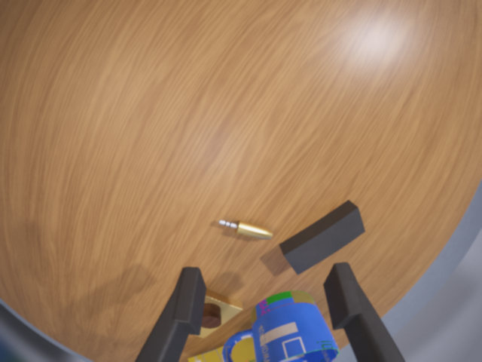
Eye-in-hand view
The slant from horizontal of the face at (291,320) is 88 deg.
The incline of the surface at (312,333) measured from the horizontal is 89 deg.
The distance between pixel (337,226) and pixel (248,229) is 7.0 cm.
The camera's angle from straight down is 20 deg.
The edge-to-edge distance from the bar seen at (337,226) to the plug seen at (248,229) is 1.5 cm.
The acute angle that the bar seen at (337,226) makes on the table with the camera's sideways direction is 32 deg.
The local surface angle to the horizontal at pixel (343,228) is 0 deg.
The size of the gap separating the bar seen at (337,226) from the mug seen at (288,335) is 3.8 cm.
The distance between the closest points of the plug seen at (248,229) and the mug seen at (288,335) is 7.7 cm.
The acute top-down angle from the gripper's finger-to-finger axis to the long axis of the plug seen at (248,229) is 23 deg.
